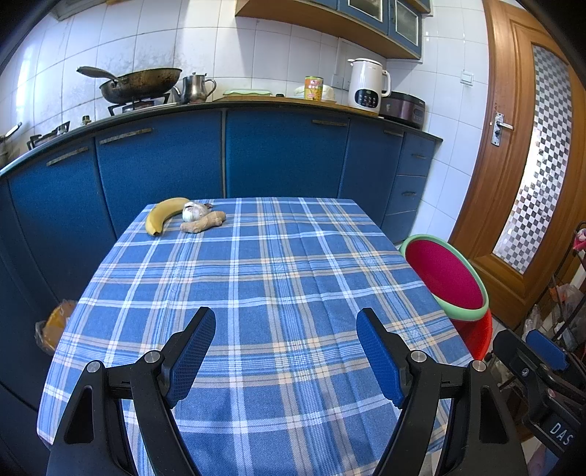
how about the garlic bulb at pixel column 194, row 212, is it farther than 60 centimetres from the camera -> nope
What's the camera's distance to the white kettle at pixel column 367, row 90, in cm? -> About 80.6 centimetres from the camera.
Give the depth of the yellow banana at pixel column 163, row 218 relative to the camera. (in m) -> Somewhere near 0.416 metres.
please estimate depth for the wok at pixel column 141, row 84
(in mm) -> 460 millimetres, roughly.
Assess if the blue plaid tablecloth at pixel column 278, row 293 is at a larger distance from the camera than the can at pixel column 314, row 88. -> nope
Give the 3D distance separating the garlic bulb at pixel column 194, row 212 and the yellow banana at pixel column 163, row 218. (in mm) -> About 74 millimetres, straight-line.
